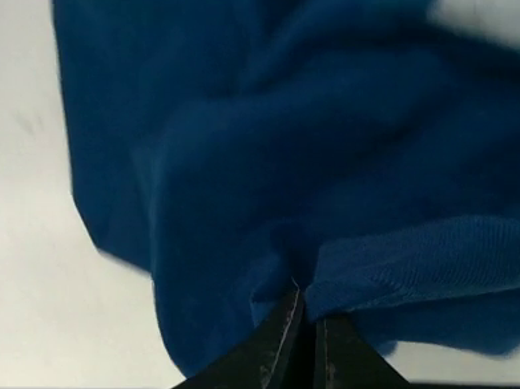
(1) which way to nudge the arm for the cloth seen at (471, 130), left or right
Tell me briefly.
Solution: Easy: right.
(2) If the end effector travels 3.1 cm straight along where it's pointed, does it stop short of the cloth?
Solution: Yes
